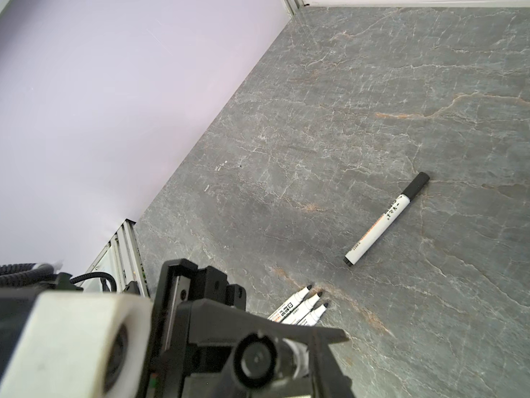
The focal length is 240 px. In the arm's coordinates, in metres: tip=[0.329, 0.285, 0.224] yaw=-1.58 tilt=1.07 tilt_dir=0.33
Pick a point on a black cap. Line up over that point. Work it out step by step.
Black cap: at (422, 178)
Going straight down, the gripper lands at: (384, 350)
Offset right in the picture ≈ 0.079 m
Offset up in the picture ≈ 0.166 m
Picture right, in the arm's axes = (cos(yaw), sin(yaw)) = (cos(-1.58), sin(-1.58)) = (-0.009, -1.000)
Picture up, in the arm's axes = (-sin(yaw), cos(yaw)) = (1.000, -0.009)
Move = offset right × picture right + offset up × picture up = 0.079 × (-0.009, -1.000) + 0.166 × (1.000, -0.009) = (0.165, -0.080) m
Goal = tip + move = (0.329, 0.285) + (0.165, -0.080) = (0.494, 0.205) m
Distance to move = √(0.165² + (-0.080)²) = 0.183 m
Lined up before the move (within 0.02 m)? 0.183 ≥ 0.02, so no
